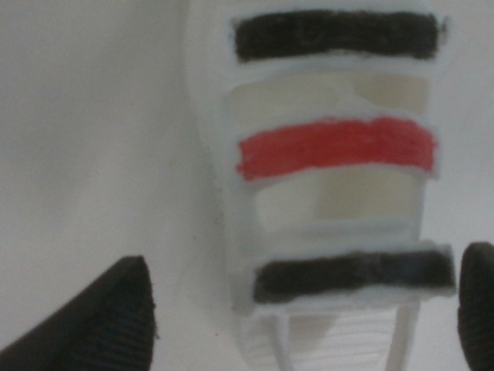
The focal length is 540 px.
**how far up or down should you move the gripper, in its own frame, to line up on the red strap seen at 335,148? No need to be exact.**
up by 34 millimetres

**Determine the axial distance between the fingertips and the black strap seen at 335,35. No need to be exact.**
6 millimetres

**how far left-right is the black strap seen at 335,35 relative to the hand
No need to be exact.**
right by 3 millimetres

**Measure how far the small white sneaker sits above or below the gripper's centerline in the wrist view. No need to be exact.**
up by 39 millimetres

